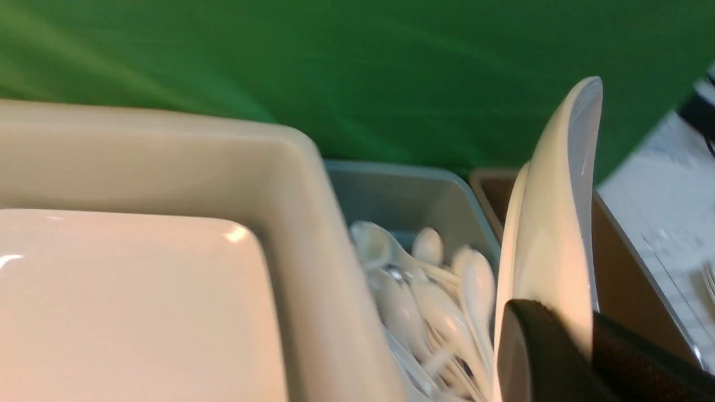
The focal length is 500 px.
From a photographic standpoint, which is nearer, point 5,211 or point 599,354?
point 599,354

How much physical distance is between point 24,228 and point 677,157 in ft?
3.825

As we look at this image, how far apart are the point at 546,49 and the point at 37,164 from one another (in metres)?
0.453

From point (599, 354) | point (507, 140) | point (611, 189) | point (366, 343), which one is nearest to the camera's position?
point (599, 354)

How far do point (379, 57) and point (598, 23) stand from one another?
0.217 metres

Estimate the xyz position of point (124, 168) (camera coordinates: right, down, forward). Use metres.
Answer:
(-0.190, -0.031, 0.409)

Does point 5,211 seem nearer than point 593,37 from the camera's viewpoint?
Yes

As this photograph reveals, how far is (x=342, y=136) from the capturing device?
0.513 m

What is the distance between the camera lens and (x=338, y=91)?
45.7 centimetres

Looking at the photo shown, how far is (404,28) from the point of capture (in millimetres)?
417

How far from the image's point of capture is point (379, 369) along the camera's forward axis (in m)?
0.363

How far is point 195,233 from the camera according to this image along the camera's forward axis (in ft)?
1.475

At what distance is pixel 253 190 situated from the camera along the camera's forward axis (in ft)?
1.564

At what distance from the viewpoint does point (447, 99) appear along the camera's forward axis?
51.2 centimetres

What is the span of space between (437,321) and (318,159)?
0.198 m

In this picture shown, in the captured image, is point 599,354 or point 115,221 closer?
point 599,354

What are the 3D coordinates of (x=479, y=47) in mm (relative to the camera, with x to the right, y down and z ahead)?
(109, -146, 462)

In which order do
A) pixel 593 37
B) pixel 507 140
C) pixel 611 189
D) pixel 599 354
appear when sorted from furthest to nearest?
pixel 611 189, pixel 507 140, pixel 593 37, pixel 599 354

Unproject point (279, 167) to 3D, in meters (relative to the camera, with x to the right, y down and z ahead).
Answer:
(-0.073, -0.037, 0.458)

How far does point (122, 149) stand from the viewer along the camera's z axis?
1.287ft

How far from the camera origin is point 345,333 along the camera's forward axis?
15.07 inches

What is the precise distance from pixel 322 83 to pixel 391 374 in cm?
24.9

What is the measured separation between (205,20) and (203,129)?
90 millimetres
